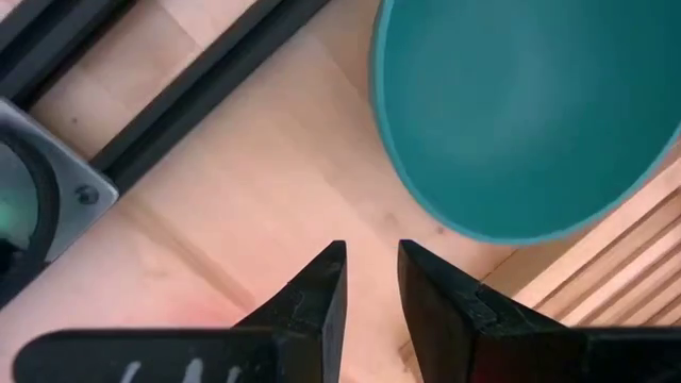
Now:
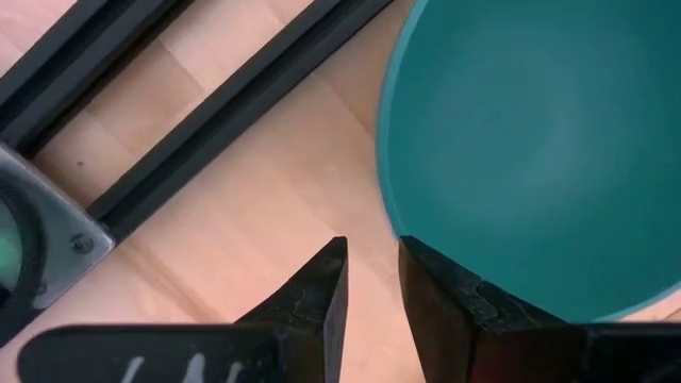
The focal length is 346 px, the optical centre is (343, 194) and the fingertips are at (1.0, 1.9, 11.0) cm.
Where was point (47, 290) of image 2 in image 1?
[55, 243]
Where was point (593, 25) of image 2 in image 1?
out of view
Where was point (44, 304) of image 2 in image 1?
[53, 256]
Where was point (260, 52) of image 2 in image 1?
[252, 7]
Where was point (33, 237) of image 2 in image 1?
[49, 189]
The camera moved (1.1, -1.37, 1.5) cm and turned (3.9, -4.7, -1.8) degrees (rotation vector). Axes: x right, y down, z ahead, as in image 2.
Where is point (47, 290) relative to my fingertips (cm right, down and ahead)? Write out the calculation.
Match in image 1: (55, 243)
Lens distortion: small
With the camera's turn undone = (55, 243) rotated by (-3.9, 4.7, 1.8) degrees = (96, 255)
Disparity in x = 96 - 47 = 49 px
Pixels from centre = 96 - 343 = -247 px
Depth = (focal length * move right - pixels from centre * move ahead) / disparity = (346 * 1.1 - (-247) * 1.5) / 49 = (380.6 - (-370.5)) / 49 = 751.1 / 49 = 15.3 cm
Right of the camera ≈ -13.3 cm
Down from the camera ≈ 4.3 cm
From the fingertips = (right, down, depth) - fingertips = (-13.3, 4.3, 15.3) - (1.0, 1.9, 11.0) = (-14.3, 2.4, 4.3) cm
Between the fingers? no
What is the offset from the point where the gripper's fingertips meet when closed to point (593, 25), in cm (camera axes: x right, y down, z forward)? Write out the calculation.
Match in image 1: out of view, so can't triangulate
Depth by eye ≈ 15.2 cm
Right of the camera ≈ 11.1 cm
Down from the camera ≈ -7.6 cm
From the fingertips = (right, down, depth) - fingertips = (11.1, -7.6, 15.2) - (1.0, 1.9, 11.0) = (10.1, -9.5, 4.2) cm
Between the fingers? no
